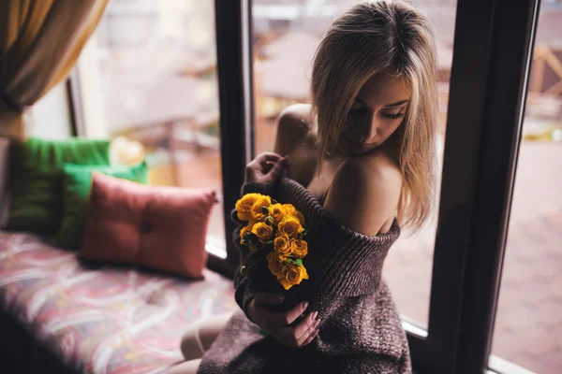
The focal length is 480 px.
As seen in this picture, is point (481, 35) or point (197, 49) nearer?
point (481, 35)

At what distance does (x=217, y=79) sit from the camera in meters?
1.76

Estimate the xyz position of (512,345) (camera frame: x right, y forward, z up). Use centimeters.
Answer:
(69, 143, -47)

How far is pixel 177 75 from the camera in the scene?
7.63 feet

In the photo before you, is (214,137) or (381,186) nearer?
(381,186)

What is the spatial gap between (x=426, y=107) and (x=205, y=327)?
901 millimetres

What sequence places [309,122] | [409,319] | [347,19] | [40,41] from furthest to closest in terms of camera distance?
[40,41]
[409,319]
[309,122]
[347,19]

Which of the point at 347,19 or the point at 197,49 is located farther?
the point at 197,49

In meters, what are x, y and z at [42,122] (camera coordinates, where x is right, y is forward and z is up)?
(-1.26, 2.55, 0.34)

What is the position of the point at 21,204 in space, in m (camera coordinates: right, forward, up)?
(-1.20, 2.23, -0.08)

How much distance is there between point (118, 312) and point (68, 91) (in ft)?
4.75

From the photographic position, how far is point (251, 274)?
108 cm

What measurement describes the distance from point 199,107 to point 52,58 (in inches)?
24.8

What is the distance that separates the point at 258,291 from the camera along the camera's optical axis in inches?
42.9

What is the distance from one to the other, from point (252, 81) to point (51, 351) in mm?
1122

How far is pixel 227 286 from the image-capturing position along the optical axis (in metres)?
1.88

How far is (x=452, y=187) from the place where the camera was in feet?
4.00

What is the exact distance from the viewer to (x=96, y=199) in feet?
6.40

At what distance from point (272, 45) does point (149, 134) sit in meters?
1.08

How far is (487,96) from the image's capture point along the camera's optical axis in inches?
44.4

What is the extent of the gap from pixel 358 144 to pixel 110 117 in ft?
6.84

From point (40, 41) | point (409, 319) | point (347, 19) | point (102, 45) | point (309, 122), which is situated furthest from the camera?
point (102, 45)

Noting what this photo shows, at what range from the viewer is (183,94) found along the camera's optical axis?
7.61ft
